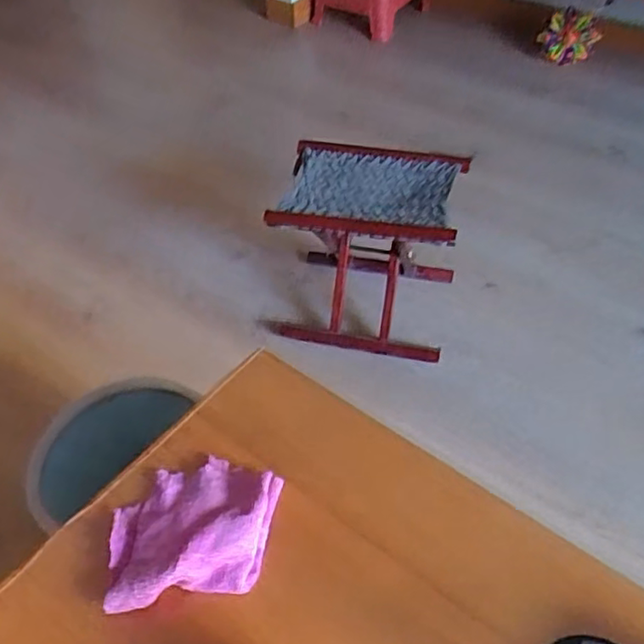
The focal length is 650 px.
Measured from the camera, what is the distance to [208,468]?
594mm

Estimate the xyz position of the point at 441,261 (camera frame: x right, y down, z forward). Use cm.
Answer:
(25.2, -12.8, 137.4)

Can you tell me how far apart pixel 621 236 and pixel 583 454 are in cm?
55.2

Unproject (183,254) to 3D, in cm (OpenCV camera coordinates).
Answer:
(-32.2, -15.8, 152.0)

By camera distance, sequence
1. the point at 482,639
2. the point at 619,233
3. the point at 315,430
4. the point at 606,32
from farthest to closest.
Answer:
the point at 606,32 → the point at 619,233 → the point at 315,430 → the point at 482,639

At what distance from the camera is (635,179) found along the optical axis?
5.070 ft

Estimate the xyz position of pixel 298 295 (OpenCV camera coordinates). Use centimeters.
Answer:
(-5.2, -5.9, 144.3)

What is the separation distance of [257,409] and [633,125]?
147.7 cm

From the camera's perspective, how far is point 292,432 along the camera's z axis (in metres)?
0.633

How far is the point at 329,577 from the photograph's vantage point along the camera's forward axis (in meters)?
0.536

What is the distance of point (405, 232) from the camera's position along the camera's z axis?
104.2 centimetres

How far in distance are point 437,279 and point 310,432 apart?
0.806 m

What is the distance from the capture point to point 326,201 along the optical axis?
108.4 centimetres

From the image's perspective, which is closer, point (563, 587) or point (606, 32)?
point (563, 587)

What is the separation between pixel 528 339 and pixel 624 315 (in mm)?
201

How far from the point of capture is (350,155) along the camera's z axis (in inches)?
45.49

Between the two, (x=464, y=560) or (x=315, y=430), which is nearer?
(x=464, y=560)

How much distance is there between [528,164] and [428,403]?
0.786 meters

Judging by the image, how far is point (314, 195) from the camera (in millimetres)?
1118

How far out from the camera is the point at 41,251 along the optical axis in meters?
1.536

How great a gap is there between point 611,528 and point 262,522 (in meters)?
0.695

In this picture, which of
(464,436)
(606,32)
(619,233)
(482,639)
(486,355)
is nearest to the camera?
(482,639)

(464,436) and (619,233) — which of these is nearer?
(464,436)
